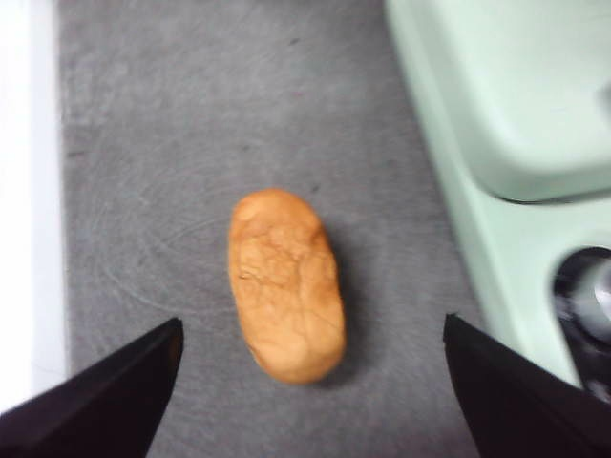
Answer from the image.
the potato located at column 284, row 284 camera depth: 0.193 m
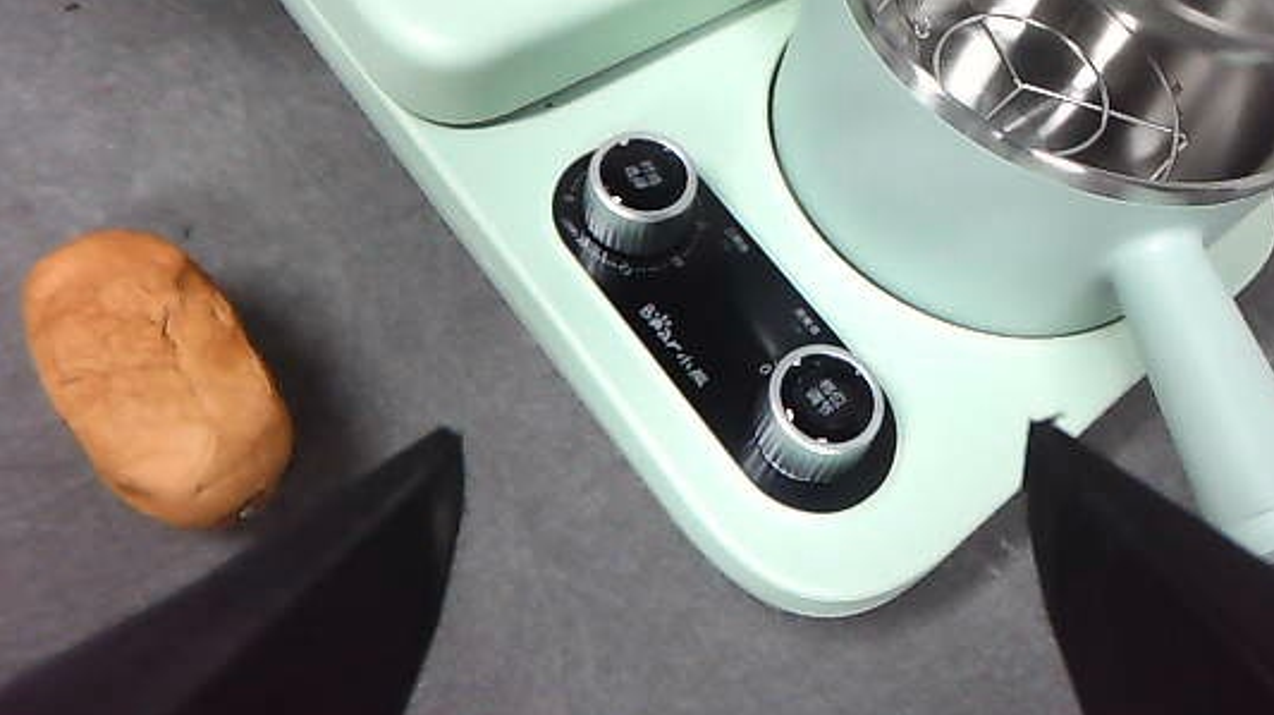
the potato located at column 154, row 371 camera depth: 0.290 m
